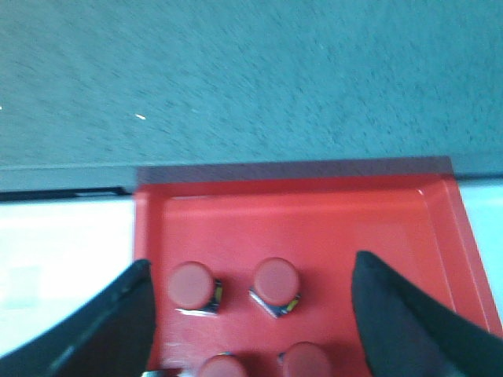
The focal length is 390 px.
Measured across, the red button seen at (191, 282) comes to 0.036 metres.
